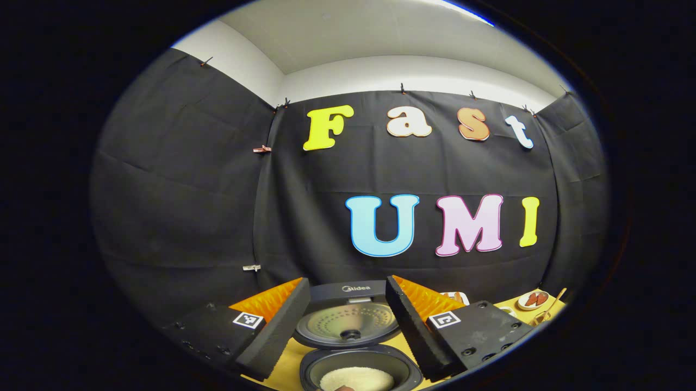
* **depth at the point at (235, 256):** 26.5 inches
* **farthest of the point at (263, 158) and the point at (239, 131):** the point at (263, 158)
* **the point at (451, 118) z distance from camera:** 29.1 inches
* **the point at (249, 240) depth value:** 31.0 inches
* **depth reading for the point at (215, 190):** 24.7 inches
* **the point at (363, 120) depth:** 35.8 inches
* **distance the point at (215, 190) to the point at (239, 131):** 16.4 inches
